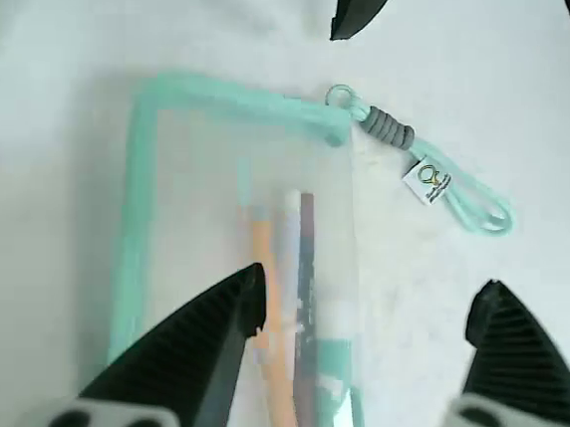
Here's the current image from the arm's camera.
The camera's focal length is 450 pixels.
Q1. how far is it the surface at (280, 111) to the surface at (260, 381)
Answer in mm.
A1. Best guess: 152 millimeters.

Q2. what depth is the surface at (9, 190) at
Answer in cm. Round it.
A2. The surface at (9, 190) sits about 20 centimeters away.

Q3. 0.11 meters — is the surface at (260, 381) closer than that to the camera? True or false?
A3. False.

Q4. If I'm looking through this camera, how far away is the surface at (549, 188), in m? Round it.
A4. Approximately 0.36 meters.

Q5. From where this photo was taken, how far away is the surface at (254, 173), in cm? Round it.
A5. 25 centimeters or so.

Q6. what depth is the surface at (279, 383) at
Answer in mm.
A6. 235 millimeters or so.

